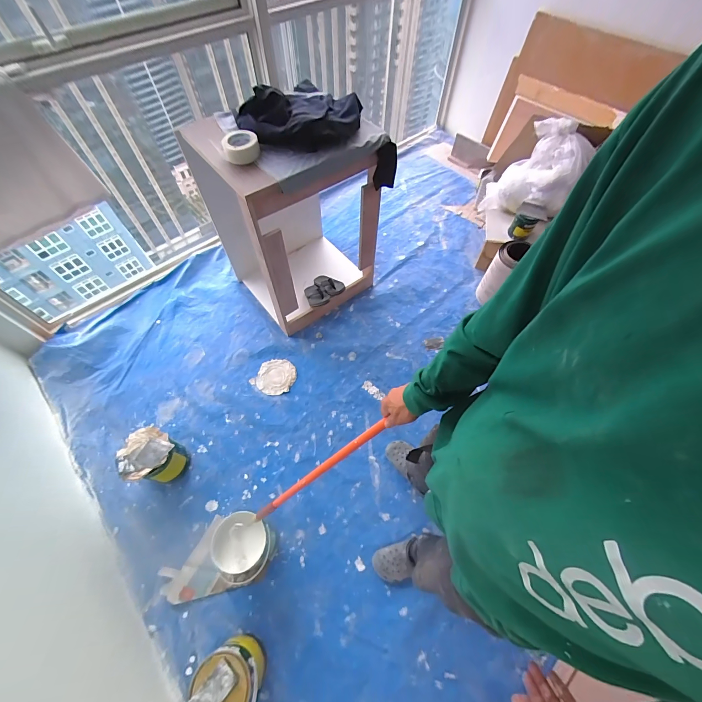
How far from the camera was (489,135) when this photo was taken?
2135mm

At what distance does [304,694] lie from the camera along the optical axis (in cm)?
97.8

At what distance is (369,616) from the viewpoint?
108.1 centimetres

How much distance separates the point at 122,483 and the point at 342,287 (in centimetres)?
125.1

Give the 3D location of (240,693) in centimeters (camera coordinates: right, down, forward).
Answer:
(-28.8, 89.7, 84.0)

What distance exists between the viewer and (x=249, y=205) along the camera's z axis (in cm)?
100.0

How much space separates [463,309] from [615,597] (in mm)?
1619

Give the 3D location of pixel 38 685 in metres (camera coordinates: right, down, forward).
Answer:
(-0.907, 0.971, 0.932)

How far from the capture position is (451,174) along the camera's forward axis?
2.32 meters

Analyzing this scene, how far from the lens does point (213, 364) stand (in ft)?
5.18

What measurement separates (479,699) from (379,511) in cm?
57.9

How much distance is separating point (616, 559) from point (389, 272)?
1724 millimetres

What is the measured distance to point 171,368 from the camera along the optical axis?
61.43 inches

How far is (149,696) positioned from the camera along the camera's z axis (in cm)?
104.2

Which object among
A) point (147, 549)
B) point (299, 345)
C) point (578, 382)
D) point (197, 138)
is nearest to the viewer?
point (578, 382)

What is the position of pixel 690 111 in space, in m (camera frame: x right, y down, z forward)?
(0.191, -0.135, 0.180)

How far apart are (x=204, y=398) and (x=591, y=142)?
2.05 metres

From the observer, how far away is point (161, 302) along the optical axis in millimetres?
1811

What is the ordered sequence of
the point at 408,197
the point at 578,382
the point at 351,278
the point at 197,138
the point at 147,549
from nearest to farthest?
the point at 578,382 < the point at 197,138 < the point at 147,549 < the point at 351,278 < the point at 408,197

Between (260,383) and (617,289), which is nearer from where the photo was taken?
(617,289)

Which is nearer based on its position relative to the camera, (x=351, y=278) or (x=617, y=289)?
(x=617, y=289)

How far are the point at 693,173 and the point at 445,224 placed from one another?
203.2 centimetres
